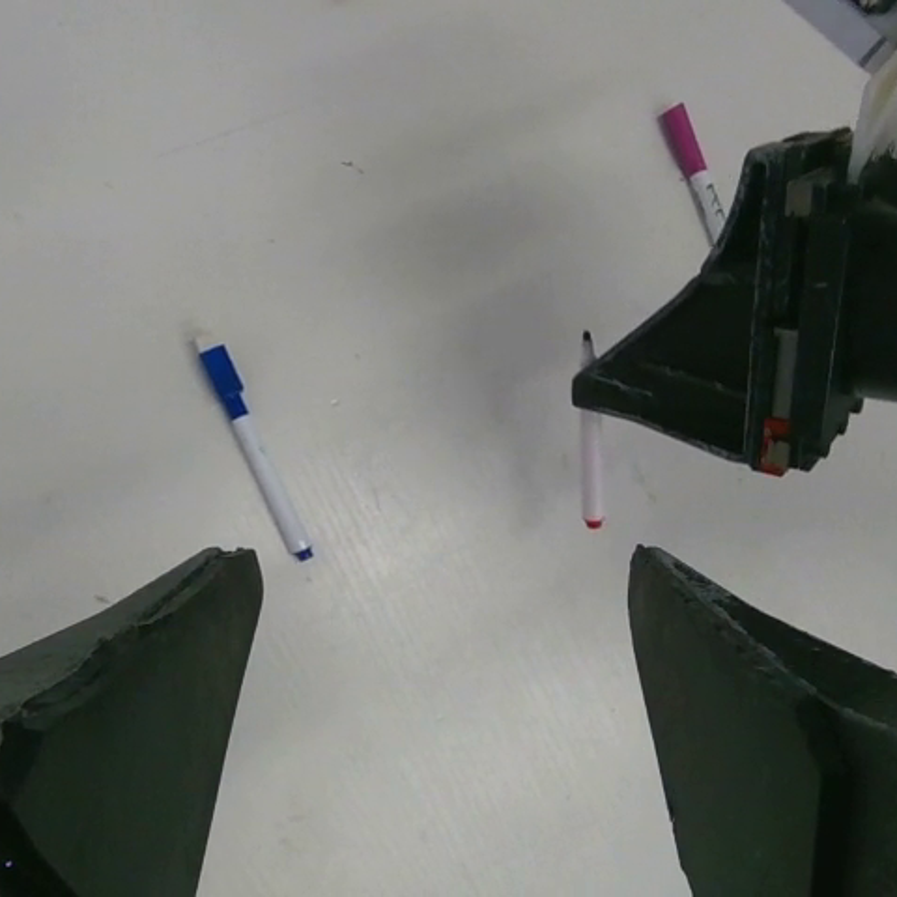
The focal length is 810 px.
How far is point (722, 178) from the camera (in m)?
0.460
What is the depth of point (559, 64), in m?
0.440
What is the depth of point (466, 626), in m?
0.392
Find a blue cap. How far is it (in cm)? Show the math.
Pixel: (217, 359)
Opposite edges: (209, 348), (243, 415)
Span in the image = √((243 - 209)² + (415 - 348)²) = 75 px
Actual span ≈ 3.3 cm
Distance = focal length · actual span / span in the image = 810 · 3.3 / 75 = 35.6 cm
